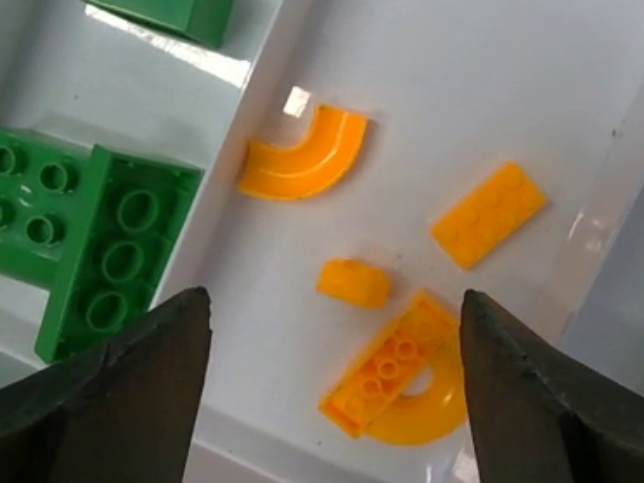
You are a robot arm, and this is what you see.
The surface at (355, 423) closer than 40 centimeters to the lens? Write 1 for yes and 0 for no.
1
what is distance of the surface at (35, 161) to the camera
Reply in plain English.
20.1 centimeters, roughly.
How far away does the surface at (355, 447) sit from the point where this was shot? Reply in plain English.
22.2 centimeters or so.
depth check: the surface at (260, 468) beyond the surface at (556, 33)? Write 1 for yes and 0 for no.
1
